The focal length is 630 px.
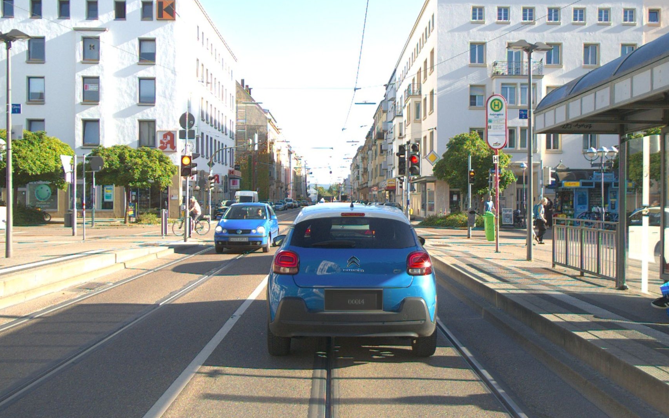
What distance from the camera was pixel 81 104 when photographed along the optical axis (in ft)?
160

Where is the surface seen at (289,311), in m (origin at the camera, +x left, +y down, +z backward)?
(0.42, 0.90, -5.86)

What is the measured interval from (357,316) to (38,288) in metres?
6.72

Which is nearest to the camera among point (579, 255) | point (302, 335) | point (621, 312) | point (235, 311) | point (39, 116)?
point (302, 335)

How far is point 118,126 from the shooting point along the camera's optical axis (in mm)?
49036

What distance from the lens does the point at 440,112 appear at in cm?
4905

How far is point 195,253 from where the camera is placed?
61.9 feet

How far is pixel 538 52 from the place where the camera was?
14.1m

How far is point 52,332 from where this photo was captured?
747 cm

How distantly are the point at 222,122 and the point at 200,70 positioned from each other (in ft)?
38.6

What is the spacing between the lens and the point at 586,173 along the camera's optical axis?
4017 cm

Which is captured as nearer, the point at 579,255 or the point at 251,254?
the point at 579,255

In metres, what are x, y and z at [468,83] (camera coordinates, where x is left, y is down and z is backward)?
(-10.47, -9.40, -49.02)

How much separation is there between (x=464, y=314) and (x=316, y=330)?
11.6ft

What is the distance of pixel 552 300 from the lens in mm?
7662

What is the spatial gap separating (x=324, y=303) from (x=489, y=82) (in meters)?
46.1

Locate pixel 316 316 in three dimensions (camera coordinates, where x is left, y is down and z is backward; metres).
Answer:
(0.17, 0.94, -5.80)

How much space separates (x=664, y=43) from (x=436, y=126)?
43722mm

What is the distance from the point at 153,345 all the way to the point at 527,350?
3943 millimetres

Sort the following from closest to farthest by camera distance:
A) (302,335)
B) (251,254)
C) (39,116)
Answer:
1. (302,335)
2. (251,254)
3. (39,116)

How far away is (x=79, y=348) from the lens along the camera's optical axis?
680 centimetres

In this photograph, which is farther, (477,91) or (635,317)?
(477,91)

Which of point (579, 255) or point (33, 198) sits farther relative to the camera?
point (33, 198)
